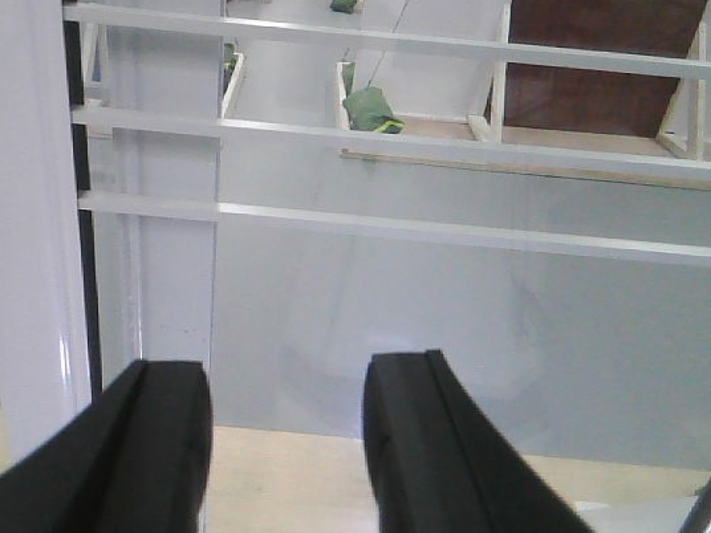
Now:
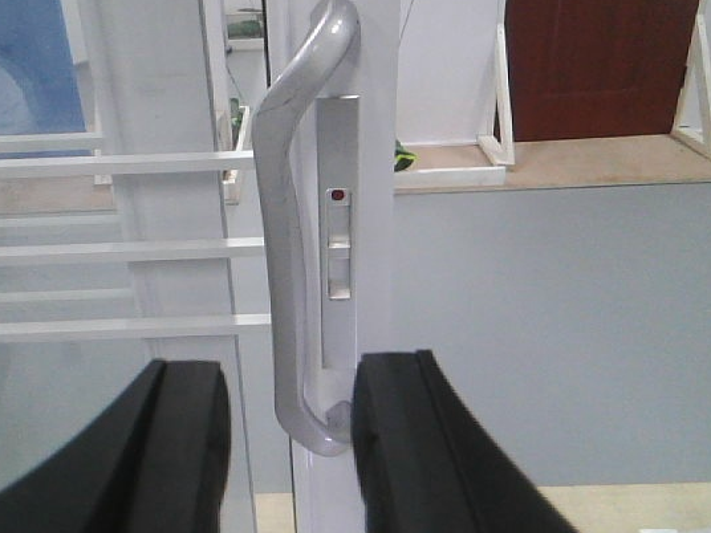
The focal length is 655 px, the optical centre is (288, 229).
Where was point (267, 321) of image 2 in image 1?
[249, 213]
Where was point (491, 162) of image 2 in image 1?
[478, 141]
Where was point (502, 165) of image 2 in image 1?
[488, 145]
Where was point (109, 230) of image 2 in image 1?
[99, 94]
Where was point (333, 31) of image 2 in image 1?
out of view
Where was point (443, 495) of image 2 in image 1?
on the gripper
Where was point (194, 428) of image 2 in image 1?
on the gripper
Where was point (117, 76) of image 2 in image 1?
out of view
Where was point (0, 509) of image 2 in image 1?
on the gripper
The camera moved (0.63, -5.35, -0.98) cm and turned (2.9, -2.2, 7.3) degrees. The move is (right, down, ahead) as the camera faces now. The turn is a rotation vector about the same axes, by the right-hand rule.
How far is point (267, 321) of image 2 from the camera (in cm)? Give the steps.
In image 1: (249, 213)
Lens distortion: small
Corrected for the turn = (249, 213) rotated by (-2.9, 2.2, -7.3) degrees = (275, 250)
Parallax in y = 250 - 321 = -71 px
Pixels from centre = 250 - 229 = 21 px
Depth = (focal length * move down - pixels from centre * move ahead) / parallax = (655 * (-5.35) - 21 * (-0.98)) / (-71) = (-3504.25 - (-20.58)) / (-71) = -3483.67 / (-71) = 49.1 cm
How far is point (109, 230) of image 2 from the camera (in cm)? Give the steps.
In image 1: (99, 94)
Lens distortion: small
Corrected for the turn = (99, 94) rotated by (-2.9, 2.2, -7.3) degrees = (114, 152)
Parallax in y = 152 - 230 = -78 px
Pixels from centre = 152 - 229 = -77 px
Depth = (focal length * move down - pixels from centre * move ahead) / parallax = (655 * (-5.35) - (-77) * (-0.98)) / (-78) = (-3504.25 - 75.46) / (-78) = -3579.71 / (-78) = 45.9 cm
